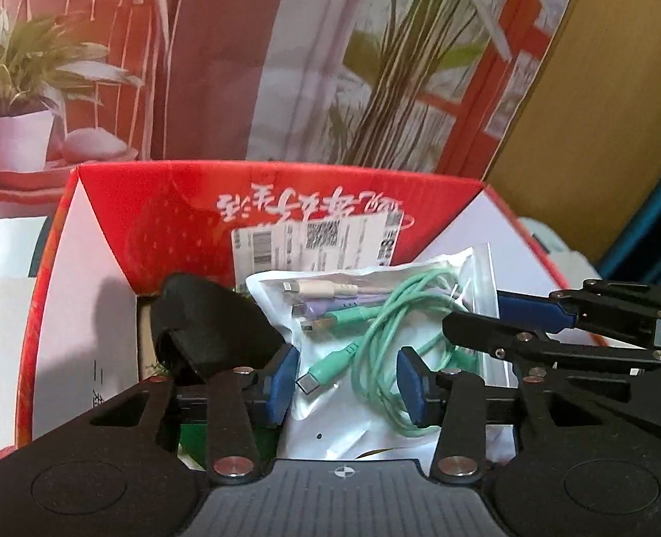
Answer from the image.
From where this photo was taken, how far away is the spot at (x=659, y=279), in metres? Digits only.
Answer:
0.484
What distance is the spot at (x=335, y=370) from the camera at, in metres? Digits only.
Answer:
0.153
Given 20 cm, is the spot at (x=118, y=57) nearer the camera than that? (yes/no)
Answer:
no
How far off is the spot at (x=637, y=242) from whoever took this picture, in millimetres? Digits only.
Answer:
485
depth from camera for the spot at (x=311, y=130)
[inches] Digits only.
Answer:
17.8
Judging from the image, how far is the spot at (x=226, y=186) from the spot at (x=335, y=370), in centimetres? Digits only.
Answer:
12.5
